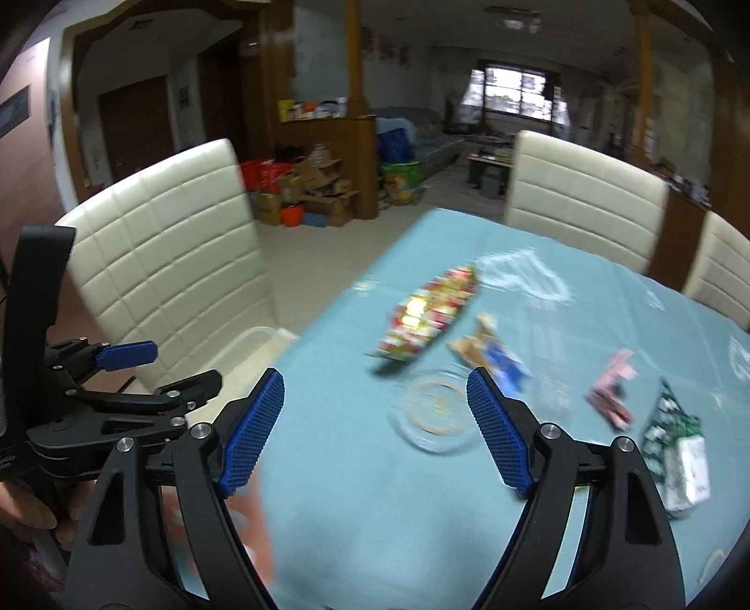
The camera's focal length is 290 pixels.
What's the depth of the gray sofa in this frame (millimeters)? Close to 3236 millimeters.
